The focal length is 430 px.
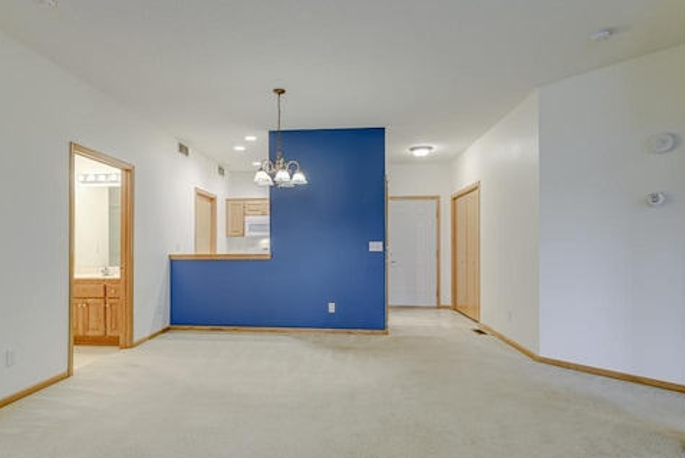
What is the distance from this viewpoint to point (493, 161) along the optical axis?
5774 mm

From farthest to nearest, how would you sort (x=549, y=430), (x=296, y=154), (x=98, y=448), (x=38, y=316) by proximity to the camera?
(x=296, y=154)
(x=38, y=316)
(x=549, y=430)
(x=98, y=448)

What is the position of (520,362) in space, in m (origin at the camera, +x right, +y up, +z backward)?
(1.73, -1.32, -4.31)

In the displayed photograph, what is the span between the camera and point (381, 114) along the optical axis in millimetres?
5137

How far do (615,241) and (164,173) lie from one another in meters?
5.10

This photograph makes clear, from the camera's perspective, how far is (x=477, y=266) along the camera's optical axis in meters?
6.56

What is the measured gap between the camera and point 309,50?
135 inches

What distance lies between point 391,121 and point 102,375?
4.20m

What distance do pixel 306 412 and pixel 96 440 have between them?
129cm

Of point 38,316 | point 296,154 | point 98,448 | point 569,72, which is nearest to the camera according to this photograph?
point 98,448

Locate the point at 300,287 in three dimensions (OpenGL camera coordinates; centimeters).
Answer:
(-57, -78, -564)

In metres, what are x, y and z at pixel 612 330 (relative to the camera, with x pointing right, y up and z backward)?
(2.35, -0.90, -3.92)

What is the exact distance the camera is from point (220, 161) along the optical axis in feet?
25.6

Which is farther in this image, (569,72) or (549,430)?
(569,72)

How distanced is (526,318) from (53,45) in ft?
16.3

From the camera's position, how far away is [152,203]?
5.22 metres

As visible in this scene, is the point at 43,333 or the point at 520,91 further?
the point at 520,91

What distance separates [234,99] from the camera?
14.8 feet

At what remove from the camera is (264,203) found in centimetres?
846

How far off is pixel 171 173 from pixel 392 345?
12.2 ft

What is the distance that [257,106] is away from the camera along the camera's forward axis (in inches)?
187

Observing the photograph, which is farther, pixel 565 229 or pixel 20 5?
pixel 565 229

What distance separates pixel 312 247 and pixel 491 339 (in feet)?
8.21
